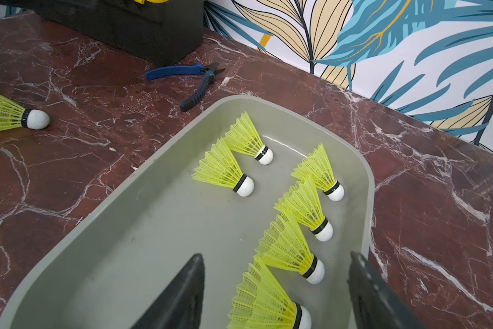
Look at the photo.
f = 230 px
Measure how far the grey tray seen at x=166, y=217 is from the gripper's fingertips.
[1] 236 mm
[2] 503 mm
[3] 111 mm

[1]

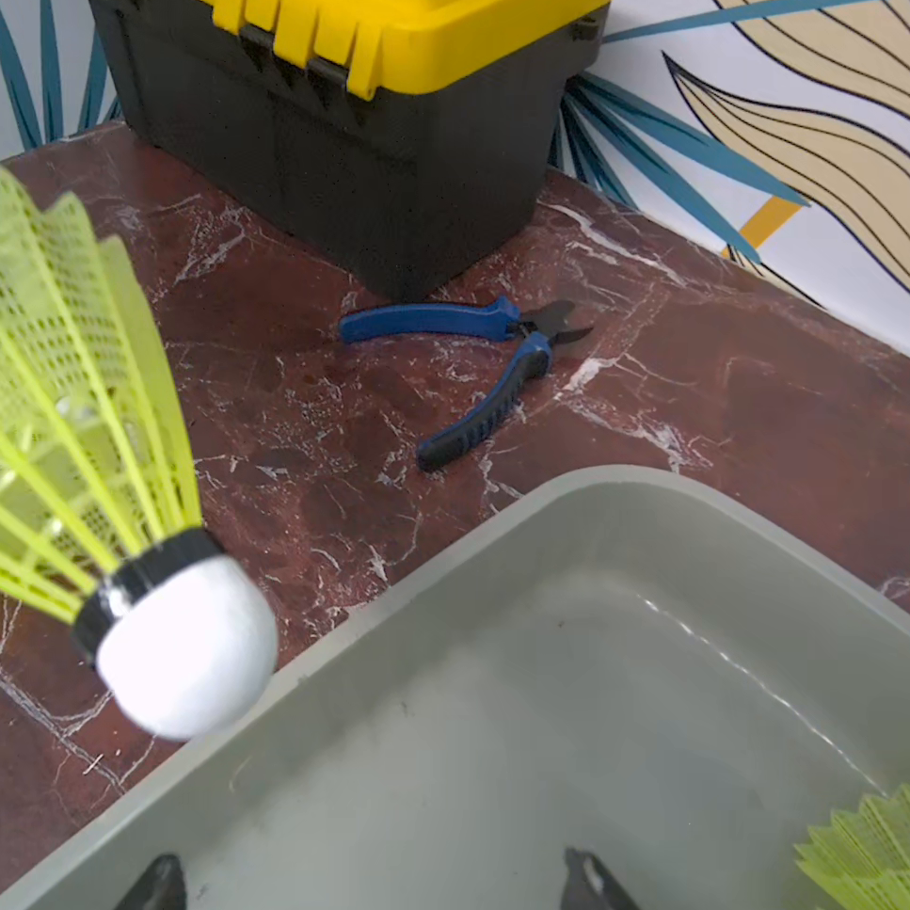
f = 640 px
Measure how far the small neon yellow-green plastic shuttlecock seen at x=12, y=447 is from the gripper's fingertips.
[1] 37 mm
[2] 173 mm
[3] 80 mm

[3]

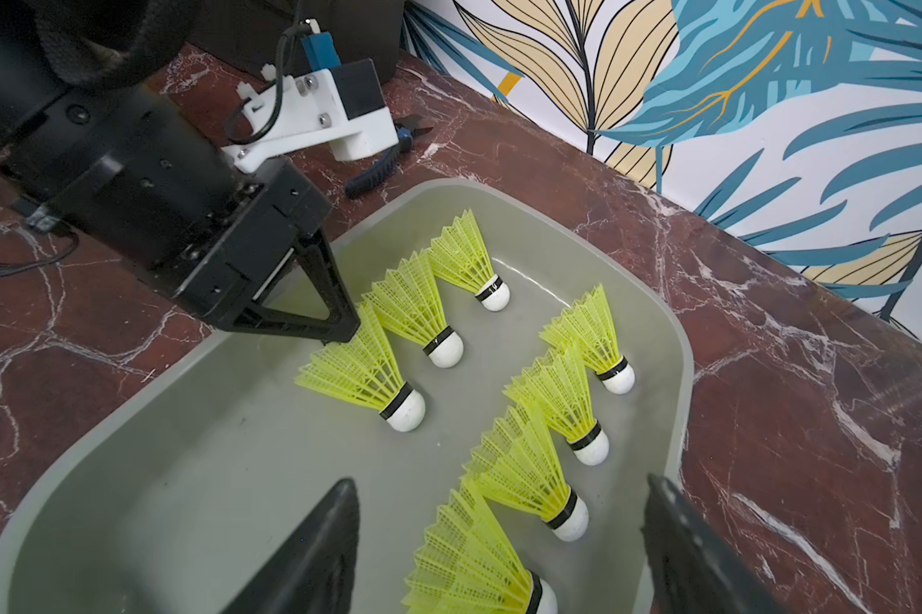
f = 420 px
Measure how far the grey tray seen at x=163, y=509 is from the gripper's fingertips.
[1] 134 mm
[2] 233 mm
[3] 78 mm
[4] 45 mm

[2]

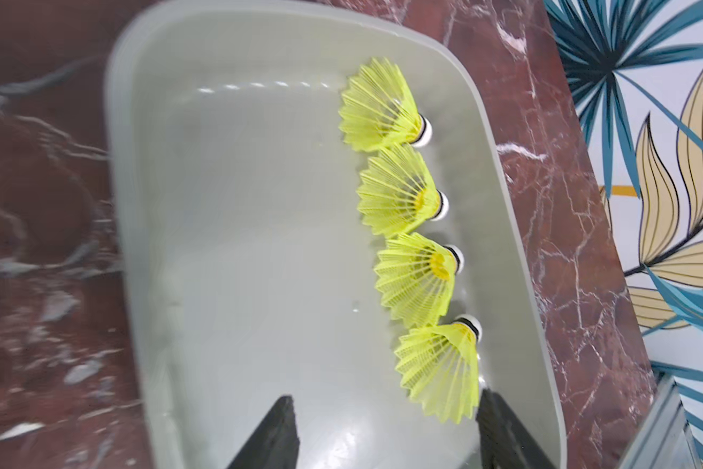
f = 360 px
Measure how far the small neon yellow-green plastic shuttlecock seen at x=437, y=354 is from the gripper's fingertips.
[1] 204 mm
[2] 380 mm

[1]

